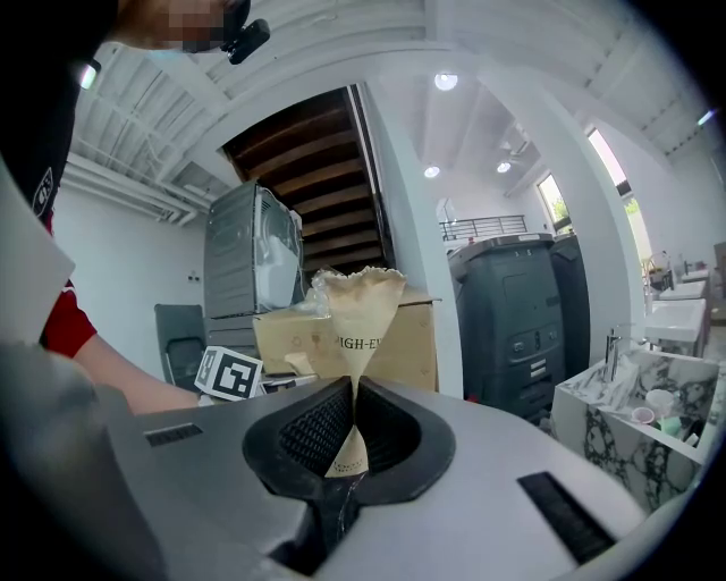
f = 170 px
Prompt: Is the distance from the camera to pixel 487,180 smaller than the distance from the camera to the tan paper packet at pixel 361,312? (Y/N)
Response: N

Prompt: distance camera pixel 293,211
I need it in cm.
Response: That's 124.4cm.

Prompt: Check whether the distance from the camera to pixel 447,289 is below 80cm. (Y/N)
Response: Y

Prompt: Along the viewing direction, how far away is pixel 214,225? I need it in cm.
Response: Its depth is about 88.6cm.

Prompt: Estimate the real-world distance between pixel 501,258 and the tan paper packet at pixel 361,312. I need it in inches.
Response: 33.1in

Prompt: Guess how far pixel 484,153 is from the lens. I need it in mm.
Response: I'd say 3076mm.

